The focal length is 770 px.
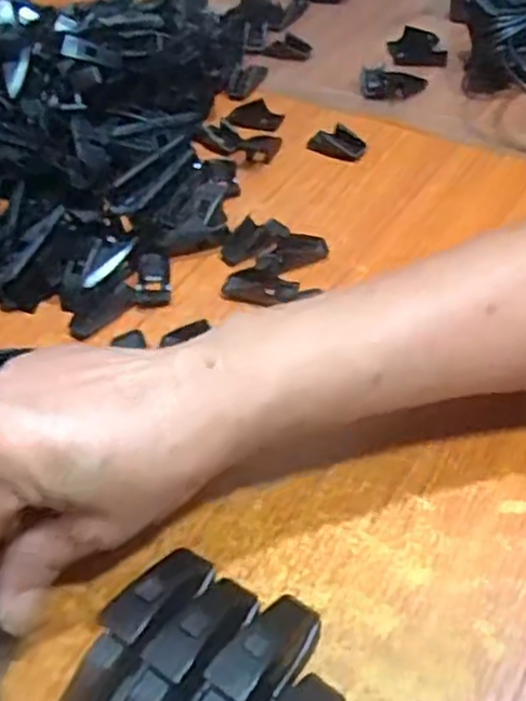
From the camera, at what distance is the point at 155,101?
1.814ft

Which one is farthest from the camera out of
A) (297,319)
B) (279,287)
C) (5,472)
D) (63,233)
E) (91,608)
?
(63,233)

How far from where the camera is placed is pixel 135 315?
432 mm

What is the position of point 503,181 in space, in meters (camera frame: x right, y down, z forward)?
(0.150, -0.105, 0.459)

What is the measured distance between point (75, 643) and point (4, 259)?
0.755ft

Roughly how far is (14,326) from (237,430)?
21.3 centimetres

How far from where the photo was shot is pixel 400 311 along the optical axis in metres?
0.289

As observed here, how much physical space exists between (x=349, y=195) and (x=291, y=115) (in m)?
0.104

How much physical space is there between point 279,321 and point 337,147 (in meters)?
0.235

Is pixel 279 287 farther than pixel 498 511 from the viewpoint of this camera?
Yes

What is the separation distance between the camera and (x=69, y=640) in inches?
12.75

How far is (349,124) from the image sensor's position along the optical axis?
520mm

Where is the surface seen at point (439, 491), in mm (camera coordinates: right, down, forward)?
(75, 59, 331)

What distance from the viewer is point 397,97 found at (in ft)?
1.726

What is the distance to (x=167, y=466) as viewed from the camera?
0.282 m

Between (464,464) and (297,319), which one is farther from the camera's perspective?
(464,464)

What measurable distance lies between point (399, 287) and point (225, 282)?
155 millimetres

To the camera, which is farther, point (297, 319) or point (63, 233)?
point (63, 233)

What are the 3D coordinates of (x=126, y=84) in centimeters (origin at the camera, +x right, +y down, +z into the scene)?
(-9.9, -19.1, 54.3)

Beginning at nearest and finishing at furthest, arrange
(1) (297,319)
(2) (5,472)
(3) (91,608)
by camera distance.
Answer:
1. (2) (5,472)
2. (1) (297,319)
3. (3) (91,608)

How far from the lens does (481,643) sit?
29.1 centimetres

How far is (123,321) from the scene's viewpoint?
43.1 cm

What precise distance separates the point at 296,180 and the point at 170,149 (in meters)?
0.091
